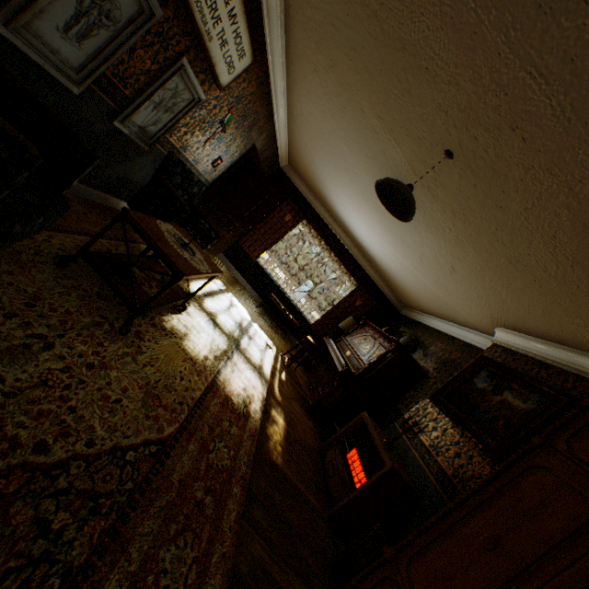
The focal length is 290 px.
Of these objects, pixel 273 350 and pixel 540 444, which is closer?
pixel 540 444

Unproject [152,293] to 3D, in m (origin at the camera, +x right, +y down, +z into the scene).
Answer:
(-1.34, -0.01, 2.77)

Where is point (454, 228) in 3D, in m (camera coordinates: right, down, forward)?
(1.91, -0.79, 3.52)

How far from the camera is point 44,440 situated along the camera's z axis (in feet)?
4.48

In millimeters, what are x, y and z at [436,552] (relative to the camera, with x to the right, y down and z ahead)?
(1005, 1825, 2082)

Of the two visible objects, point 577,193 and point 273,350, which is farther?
point 273,350

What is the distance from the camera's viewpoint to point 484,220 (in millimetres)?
2951

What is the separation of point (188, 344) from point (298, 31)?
3.72 meters

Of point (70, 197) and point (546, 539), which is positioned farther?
point (70, 197)

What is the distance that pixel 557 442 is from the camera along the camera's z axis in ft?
6.97

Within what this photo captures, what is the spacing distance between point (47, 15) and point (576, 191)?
3.72 meters

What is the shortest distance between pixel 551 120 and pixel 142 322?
3.38 meters

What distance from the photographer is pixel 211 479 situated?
2.06 m

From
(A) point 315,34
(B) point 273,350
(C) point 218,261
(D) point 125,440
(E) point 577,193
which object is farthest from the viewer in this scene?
(C) point 218,261

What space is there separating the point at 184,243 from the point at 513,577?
3.47 meters

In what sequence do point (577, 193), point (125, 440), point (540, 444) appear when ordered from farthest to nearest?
point (540, 444)
point (577, 193)
point (125, 440)

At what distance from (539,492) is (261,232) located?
753 cm

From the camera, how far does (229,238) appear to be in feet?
21.3

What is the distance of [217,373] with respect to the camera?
10.8 ft

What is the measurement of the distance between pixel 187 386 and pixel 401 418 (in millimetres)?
3299

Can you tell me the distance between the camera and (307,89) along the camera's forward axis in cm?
413

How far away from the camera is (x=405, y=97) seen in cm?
267

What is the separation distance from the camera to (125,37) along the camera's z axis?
241 cm
